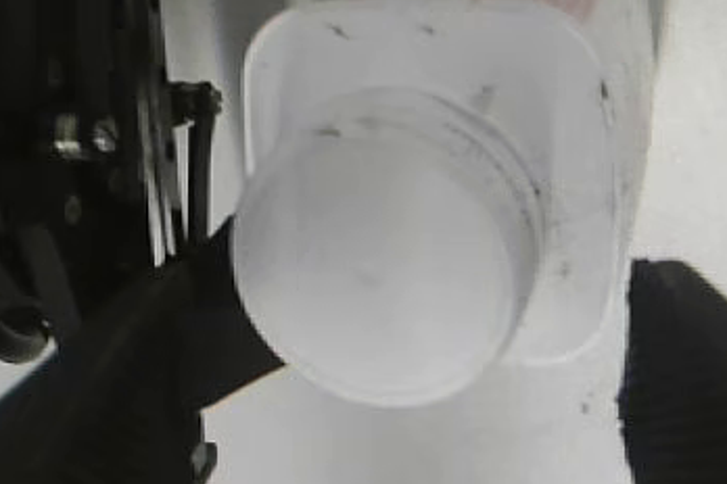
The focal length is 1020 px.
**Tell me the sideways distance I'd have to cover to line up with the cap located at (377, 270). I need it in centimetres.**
left 0.4

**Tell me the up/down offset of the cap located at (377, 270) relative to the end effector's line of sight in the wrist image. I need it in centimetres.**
up 0.8

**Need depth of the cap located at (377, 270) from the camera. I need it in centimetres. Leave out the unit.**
11.9

